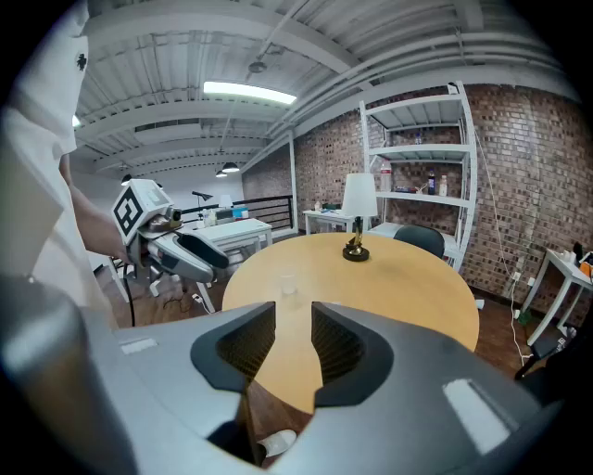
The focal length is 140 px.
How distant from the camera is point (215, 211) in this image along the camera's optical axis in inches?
63.40

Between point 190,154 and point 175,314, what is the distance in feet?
19.300

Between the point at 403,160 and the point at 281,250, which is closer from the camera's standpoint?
the point at 281,250

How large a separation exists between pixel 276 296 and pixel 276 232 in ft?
10.665

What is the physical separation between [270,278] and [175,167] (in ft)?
22.600

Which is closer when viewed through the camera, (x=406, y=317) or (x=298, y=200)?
(x=406, y=317)

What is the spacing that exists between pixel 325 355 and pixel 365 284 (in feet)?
1.430

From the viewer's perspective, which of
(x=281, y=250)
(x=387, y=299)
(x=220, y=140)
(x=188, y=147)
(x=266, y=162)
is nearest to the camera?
(x=387, y=299)

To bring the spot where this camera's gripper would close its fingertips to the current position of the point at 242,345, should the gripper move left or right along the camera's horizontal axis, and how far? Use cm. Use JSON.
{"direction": "left", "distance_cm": 2.6}

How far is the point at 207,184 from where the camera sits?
529.3 cm

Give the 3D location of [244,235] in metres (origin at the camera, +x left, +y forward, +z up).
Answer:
(0.493, 1.260, 0.005)

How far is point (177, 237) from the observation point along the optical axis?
0.189 m

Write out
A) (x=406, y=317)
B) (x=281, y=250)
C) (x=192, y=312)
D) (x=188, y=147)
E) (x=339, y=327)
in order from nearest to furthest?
(x=339, y=327), (x=406, y=317), (x=281, y=250), (x=192, y=312), (x=188, y=147)

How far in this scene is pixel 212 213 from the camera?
157.2 centimetres

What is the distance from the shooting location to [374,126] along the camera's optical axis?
1.560 metres

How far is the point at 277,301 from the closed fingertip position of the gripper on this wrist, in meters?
0.347

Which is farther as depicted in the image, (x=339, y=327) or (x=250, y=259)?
(x=250, y=259)

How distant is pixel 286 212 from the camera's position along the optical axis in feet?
12.543

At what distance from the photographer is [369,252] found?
628mm

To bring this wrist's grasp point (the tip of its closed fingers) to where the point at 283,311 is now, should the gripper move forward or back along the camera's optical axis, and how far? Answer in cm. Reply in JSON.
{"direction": "forward", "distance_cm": 26.9}

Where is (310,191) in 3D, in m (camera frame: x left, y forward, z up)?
(-0.307, 3.006, 0.976)

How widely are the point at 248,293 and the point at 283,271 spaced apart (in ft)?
0.578

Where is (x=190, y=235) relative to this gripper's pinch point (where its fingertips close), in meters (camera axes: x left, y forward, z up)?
(0.183, 0.109, 0.054)

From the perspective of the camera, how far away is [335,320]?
3.06 inches

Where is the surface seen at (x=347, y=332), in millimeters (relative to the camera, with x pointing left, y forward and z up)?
(-29, 67, -54)

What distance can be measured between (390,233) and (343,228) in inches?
42.68

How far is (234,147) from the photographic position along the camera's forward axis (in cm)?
372.1
